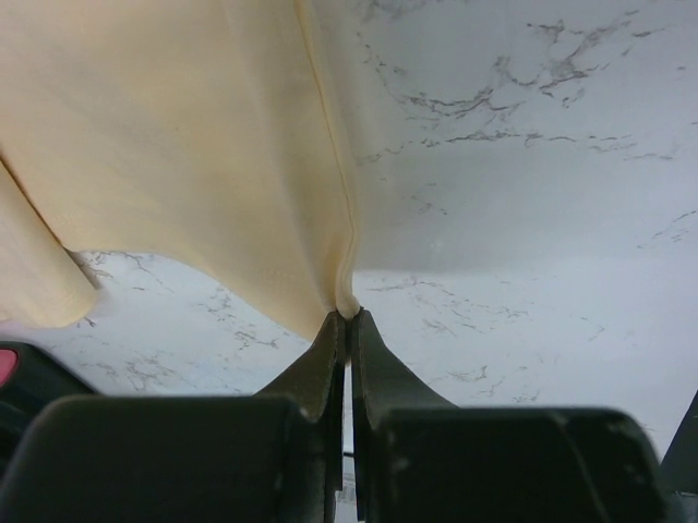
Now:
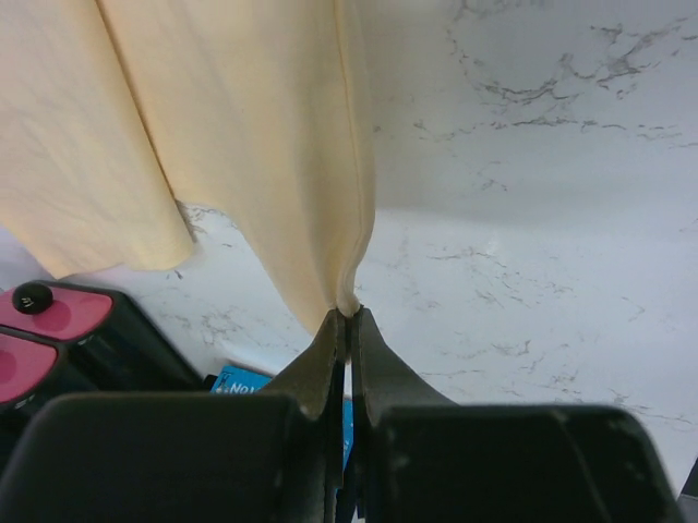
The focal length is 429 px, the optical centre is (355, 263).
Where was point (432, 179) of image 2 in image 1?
[361, 206]
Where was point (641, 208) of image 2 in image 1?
[596, 226]
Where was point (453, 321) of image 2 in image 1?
[402, 352]
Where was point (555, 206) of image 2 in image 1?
[502, 228]
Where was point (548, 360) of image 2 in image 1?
[507, 383]
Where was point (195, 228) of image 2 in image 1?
[98, 272]
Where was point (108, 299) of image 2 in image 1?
[11, 353]
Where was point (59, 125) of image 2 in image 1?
out of view
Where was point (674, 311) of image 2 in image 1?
[635, 327]
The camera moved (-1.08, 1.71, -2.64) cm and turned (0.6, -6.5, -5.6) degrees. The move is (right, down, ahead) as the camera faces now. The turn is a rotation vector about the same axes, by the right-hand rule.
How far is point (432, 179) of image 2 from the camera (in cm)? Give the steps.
Match in image 1: (361, 206)
Lens distortion: small
Corrected for the turn = (361, 206) rotated by (-0.6, 6.5, 5.6) degrees = (415, 213)
Disparity in y = 213 − 179 = 34 px
Pixels from centre = 213 − 263 = -50 px
Depth = (focal length × move down − pixels from centre × move ahead) ÷ disparity = (429 × 1.71 − (-50) × (-2.64)) ÷ 34 = (733.59 − 132) ÷ 34 = 601.59 ÷ 34 = 17.7 cm
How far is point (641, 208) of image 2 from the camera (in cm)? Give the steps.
Match in image 1: (596, 226)
Lens distortion: small
Corrected for the turn = (596, 226) rotated by (-0.6, 6.5, 5.6) degrees = (667, 256)
Disparity in y = 256 − 208 = 48 px
Pixels from centre = 256 − 263 = -7 px
Depth = (focal length × move down − pixels from centre × move ahead) ÷ disparity = (429 × 1.71 − (-7) × (-2.64)) ÷ 48 = (733.59 − 18.48) ÷ 48 = 715.11 ÷ 48 = 14.9 cm
